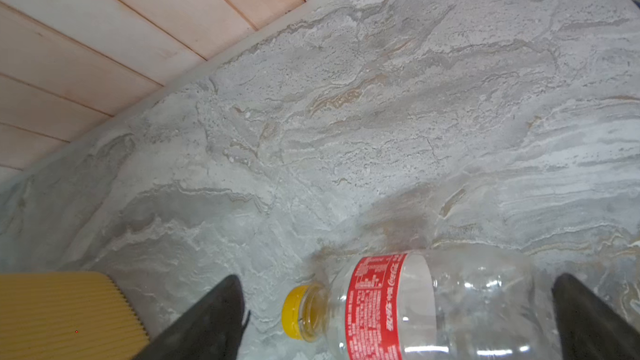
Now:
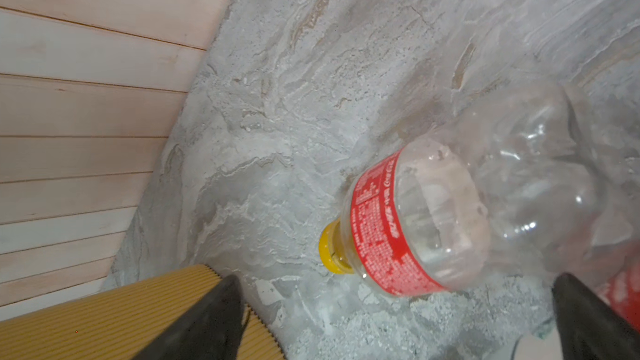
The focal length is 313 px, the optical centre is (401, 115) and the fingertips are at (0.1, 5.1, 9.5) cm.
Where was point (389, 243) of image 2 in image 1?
[381, 333]
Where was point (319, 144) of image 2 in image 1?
[305, 206]
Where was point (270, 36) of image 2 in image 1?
[291, 92]
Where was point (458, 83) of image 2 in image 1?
[445, 213]
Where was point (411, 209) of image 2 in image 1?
[405, 311]
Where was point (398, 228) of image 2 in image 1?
[393, 323]
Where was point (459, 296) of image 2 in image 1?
out of view
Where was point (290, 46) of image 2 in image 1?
[309, 111]
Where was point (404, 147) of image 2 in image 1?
[400, 252]
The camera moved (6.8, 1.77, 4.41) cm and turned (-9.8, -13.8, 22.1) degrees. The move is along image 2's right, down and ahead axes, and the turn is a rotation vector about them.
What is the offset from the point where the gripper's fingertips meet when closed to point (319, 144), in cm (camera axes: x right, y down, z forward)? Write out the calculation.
Match in image 1: (305, 206)
Lens distortion: small
Corrected for the turn = (305, 206) rotated by (9.8, 13.8, -22.1) degrees = (412, 163)
Shift in x = 412 - 319 = 93 px
Pixels from centre = 412 - 401 = 11 px
Depth = (focal length × move right - pixels from centre × move ahead) / shift = (313 × 6.8 - 11 × 4.41) / 93 = (2128.4 - 48.51) / 93 = 2079.89 / 93 = 22.4 cm
Right of the camera ≈ -5.8 cm
Down from the camera ≈ 1.9 cm
Offset = (right, down, depth) - fingertips = (-5.8, 1.9, 22.4) - (0.1, 5.1, 9.5) = (-5.9, -3.2, 12.9) cm
Between the fingers? no
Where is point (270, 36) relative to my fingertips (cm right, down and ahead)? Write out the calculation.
Match in image 1: (291, 92)
Lens distortion: small
Corrected for the turn = (291, 92) rotated by (9.8, 13.8, -22.1) degrees = (357, 69)
Shift in x = 357 - 270 = 87 px
Pixels from centre = 357 - 401 = -44 px
Depth = (focal length × move right - pixels from centre × move ahead) / shift = (313 × 6.8 - (-44) × 4.41) / 87 = (2128.4 - (-194.04)) / 87 = 2322.44 / 87 = 26.7 cm
Right of the camera ≈ -11.1 cm
Down from the camera ≈ -6.3 cm
Offset = (right, down, depth) - fingertips = (-11.1, -6.3, 26.7) - (0.1, 5.1, 9.5) = (-11.2, -11.4, 17.2) cm
Between the fingers? no
